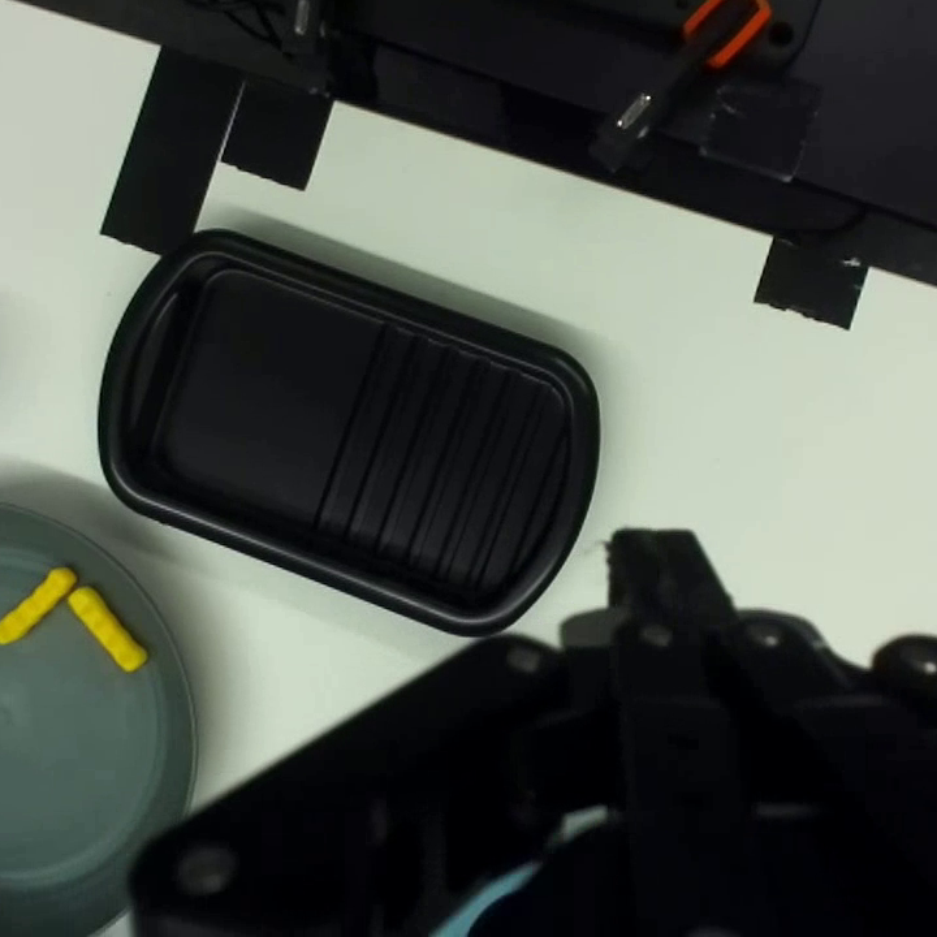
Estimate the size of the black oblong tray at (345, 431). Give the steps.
True size ≈ 26.1 cm
Edges: (112, 344), (582, 520)
Size in pixels = √((582 − 112)² + (520 − 344)²) = 502 px
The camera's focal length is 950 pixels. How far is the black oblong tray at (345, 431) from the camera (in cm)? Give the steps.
Depth = focal length × true size ÷ size in pixels = 950 × 26.1 ÷ 502 = 49.4 cm
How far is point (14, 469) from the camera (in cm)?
53.8
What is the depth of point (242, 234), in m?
0.494
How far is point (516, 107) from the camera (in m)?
0.525
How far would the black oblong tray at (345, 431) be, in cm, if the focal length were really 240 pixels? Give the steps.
Depth = focal length × true size ÷ size in pixels = 240 × 26.1 ÷ 502 = 12.5 cm
